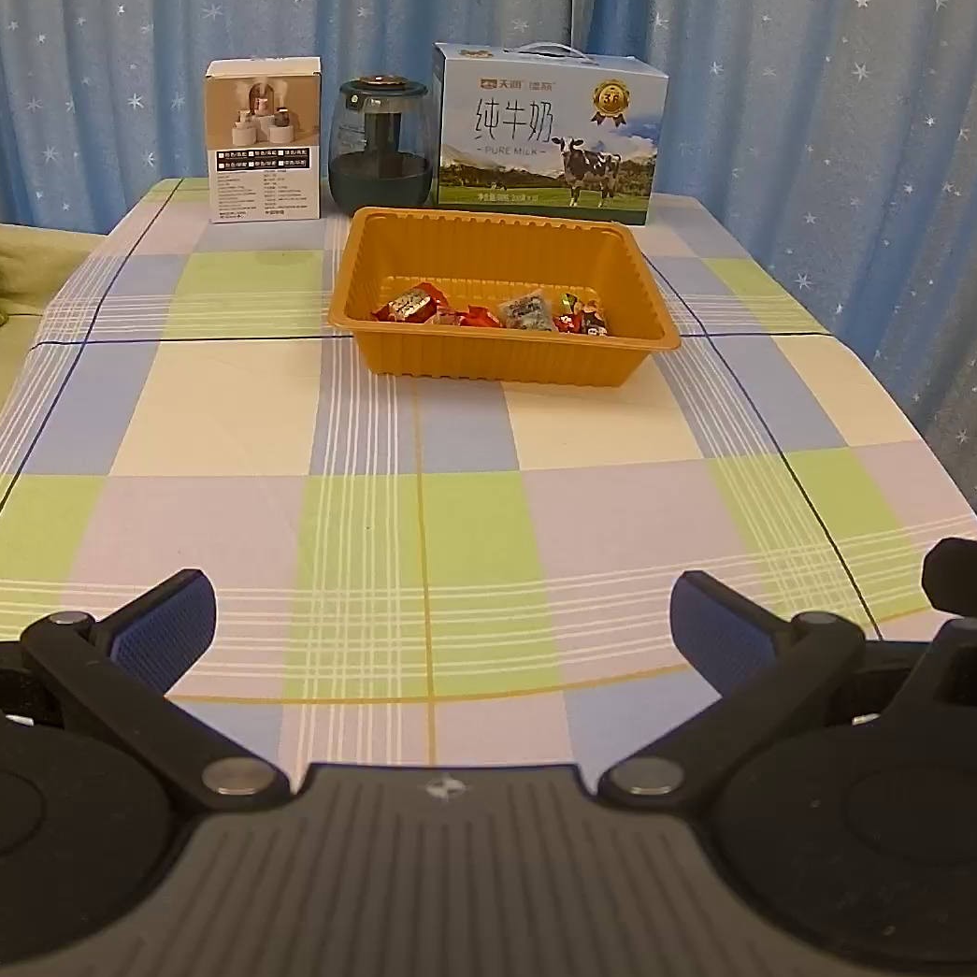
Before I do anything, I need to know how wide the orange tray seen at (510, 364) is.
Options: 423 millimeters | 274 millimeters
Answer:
274 millimeters
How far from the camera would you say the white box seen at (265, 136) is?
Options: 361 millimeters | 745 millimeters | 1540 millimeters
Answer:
745 millimeters
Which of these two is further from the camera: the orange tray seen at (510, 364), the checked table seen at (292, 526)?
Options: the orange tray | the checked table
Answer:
the orange tray
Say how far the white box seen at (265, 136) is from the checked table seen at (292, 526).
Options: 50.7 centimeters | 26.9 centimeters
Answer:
50.7 centimeters
